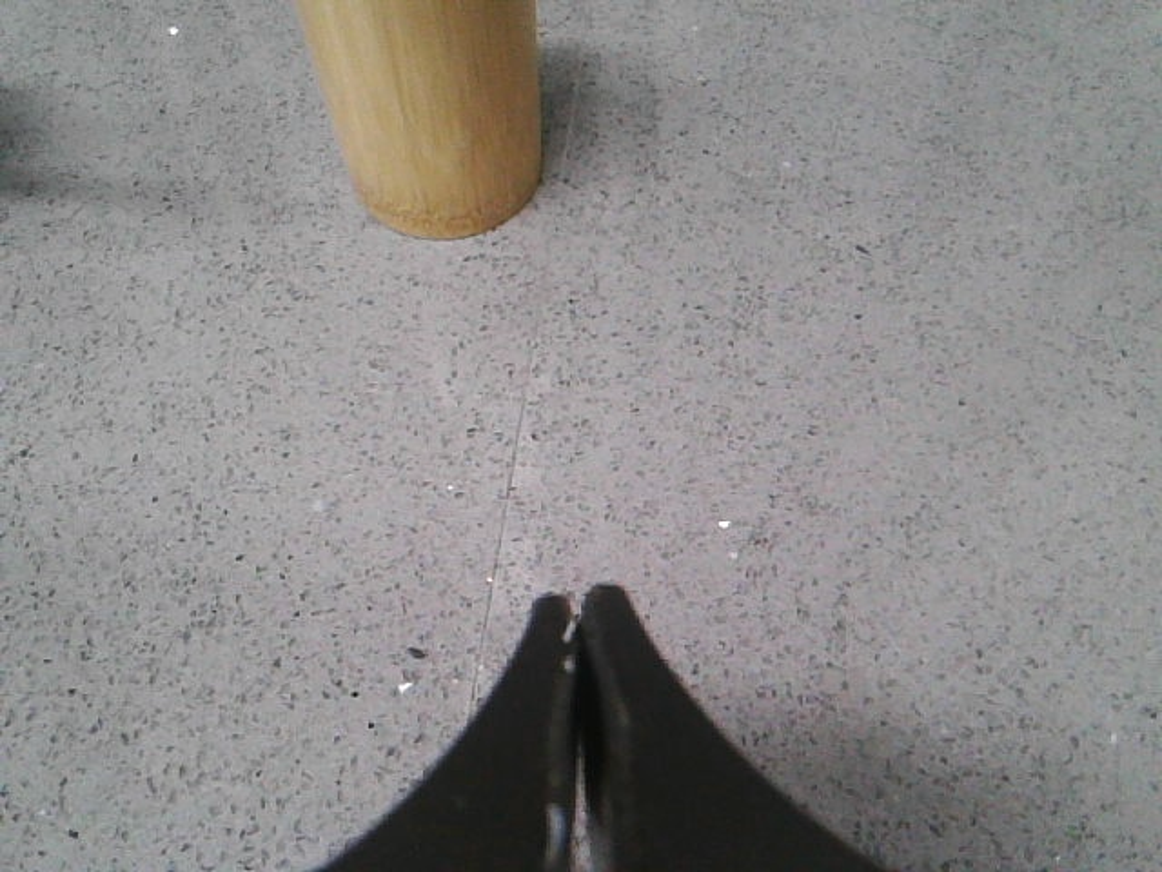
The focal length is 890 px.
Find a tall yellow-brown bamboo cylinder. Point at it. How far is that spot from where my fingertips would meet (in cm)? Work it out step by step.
Where the fingertips would meet: pixel (598, 660), depth ≈ 11.7 cm
Tall yellow-brown bamboo cylinder: pixel (429, 80), depth ≈ 28.6 cm
Ahead = object depth - fingertip depth = 28.6 - 11.7 = 16.9 cm
Right of the fingertips ≈ -4.9 cm
Down from the fingertips ≈ -13.8 cm
Total distance = sqrt(ahead^2 + right^2 + down^2) = sqrt(16.9^2 + (-4.9)^2 + (-13.8)^2) = 22.4 cm
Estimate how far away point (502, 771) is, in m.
0.07
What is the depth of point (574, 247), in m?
0.35
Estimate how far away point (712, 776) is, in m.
0.07
